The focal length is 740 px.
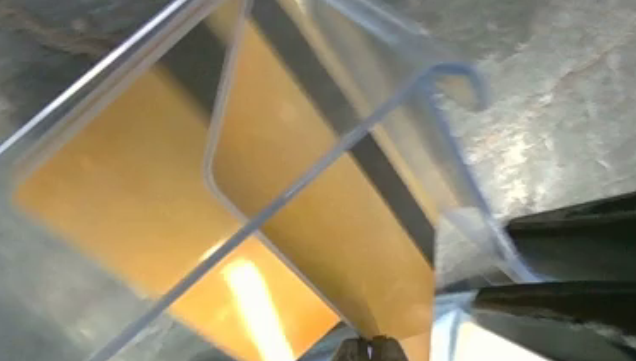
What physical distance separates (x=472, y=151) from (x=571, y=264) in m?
0.054

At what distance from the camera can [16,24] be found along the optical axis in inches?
5.41

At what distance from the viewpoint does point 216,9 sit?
14.9cm

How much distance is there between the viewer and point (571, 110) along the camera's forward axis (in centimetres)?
20.3

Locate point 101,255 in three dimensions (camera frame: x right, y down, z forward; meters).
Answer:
(-0.048, 0.017, 0.171)

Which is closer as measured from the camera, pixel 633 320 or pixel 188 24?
pixel 633 320

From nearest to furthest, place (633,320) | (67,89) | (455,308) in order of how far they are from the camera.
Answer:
(633,320) → (67,89) → (455,308)

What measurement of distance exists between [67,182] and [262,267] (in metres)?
0.049

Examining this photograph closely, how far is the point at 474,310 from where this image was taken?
0.153 m

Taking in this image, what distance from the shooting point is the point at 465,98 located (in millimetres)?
186

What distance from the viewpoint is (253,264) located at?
0.588 ft

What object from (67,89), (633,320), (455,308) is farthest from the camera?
(455,308)

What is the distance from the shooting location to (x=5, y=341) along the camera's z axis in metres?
0.175

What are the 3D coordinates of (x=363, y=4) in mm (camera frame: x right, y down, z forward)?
(10, -37, 160)

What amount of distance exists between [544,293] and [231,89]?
0.246 feet

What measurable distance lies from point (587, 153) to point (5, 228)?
156 mm

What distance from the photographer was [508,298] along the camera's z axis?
0.144 metres

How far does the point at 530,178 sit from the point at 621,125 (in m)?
0.032

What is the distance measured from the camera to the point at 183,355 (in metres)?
0.200

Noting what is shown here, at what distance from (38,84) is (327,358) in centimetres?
11.0

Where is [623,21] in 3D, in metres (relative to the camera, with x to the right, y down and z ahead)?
(0.079, -0.041, 0.191)

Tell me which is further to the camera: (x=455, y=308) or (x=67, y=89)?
(x=455, y=308)
